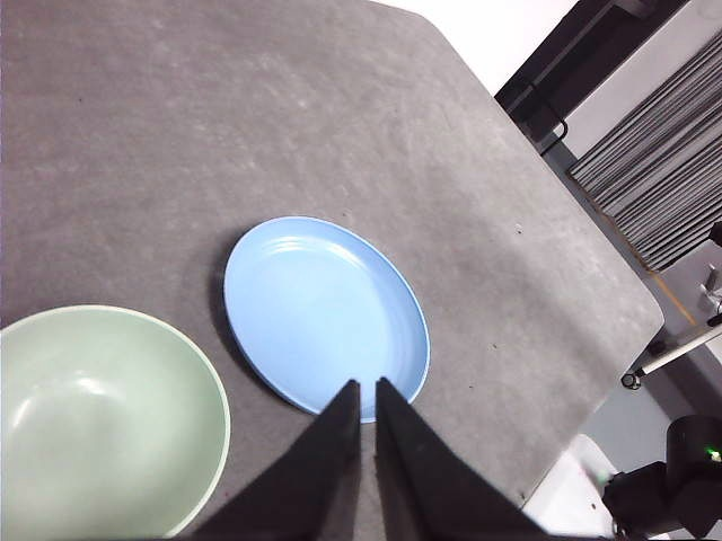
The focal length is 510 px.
Suppose the bowl @ <103, 423> gets bumped rightward in the photo. Does that move it toward the centre?
Yes.

If a pan meant to centre the bowl @ <103, 423> went the right way but far too far, which edge of the view would the bowl @ <103, 423> drift toward, left or right?
Right.

